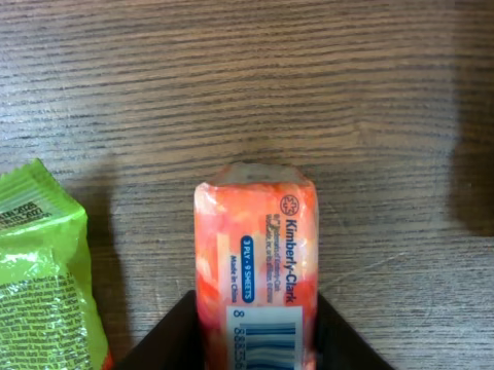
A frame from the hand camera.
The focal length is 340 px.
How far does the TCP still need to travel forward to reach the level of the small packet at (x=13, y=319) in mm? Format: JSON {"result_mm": 10}
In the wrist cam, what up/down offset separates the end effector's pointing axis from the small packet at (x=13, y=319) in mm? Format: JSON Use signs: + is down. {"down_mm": 17}
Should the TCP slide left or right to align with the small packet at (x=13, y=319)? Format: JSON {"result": "left"}
